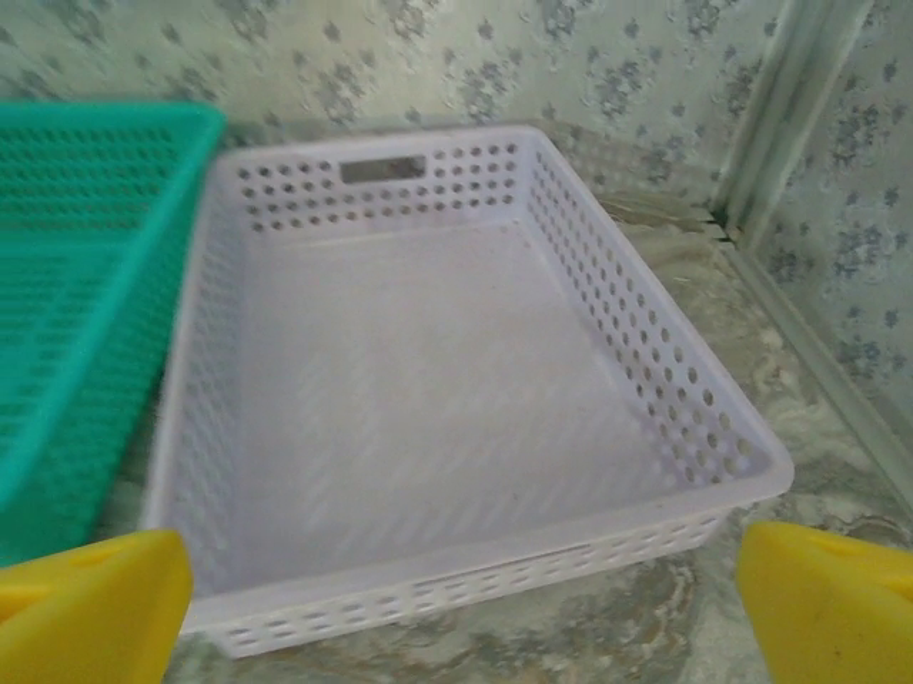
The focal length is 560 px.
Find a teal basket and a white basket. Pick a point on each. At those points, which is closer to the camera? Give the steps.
Teal basket: pixel (100, 178), depth ≈ 42.6 cm
White basket: pixel (442, 398), depth ≈ 34.8 cm
Compare the depths: 34.8 < 42.6
Closer to the camera: white basket
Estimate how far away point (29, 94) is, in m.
0.422
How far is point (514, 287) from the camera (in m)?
0.423
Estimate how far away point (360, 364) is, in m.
0.367
